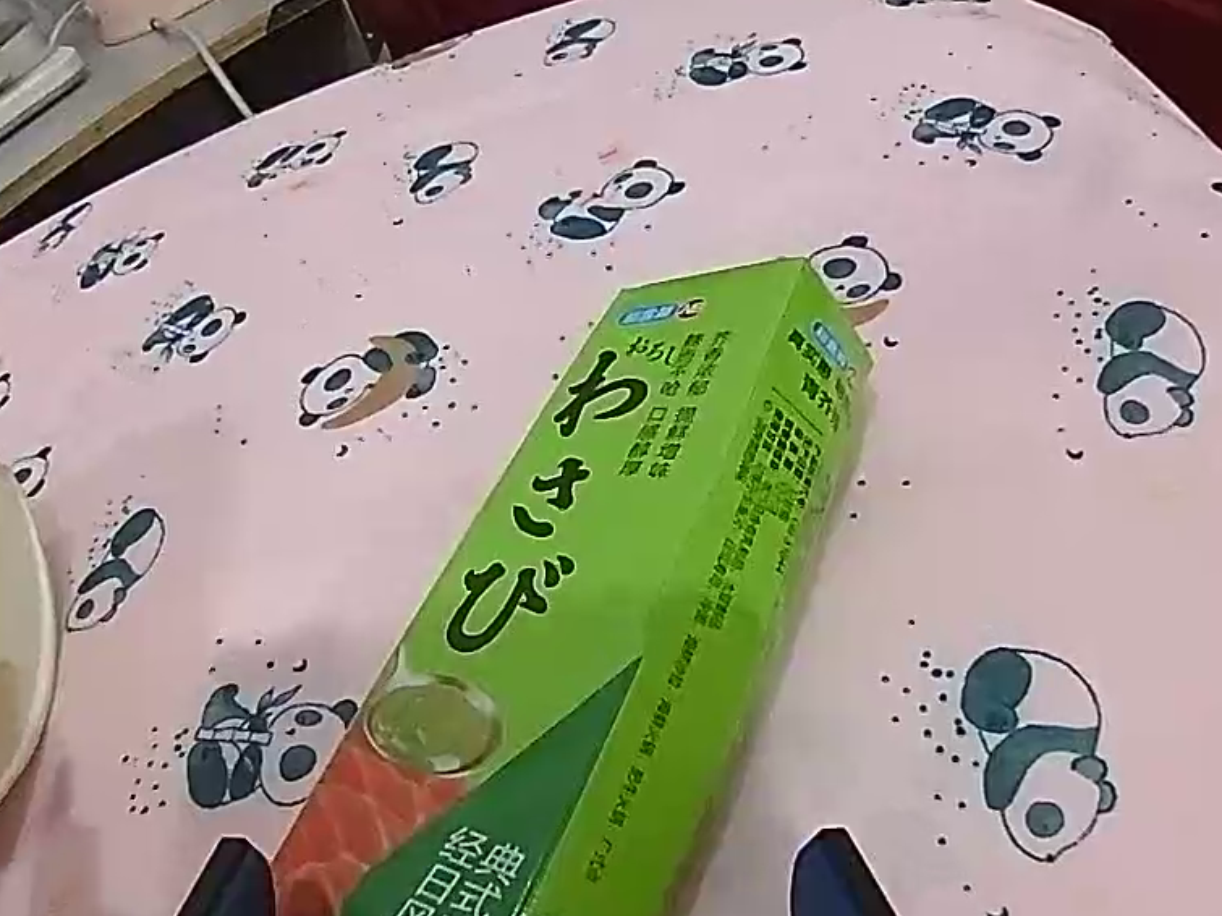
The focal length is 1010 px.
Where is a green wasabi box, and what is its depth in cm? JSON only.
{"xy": [476, 874], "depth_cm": 12.2}
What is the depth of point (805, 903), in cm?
10.9
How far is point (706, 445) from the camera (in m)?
0.144
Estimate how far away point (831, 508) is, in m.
0.165
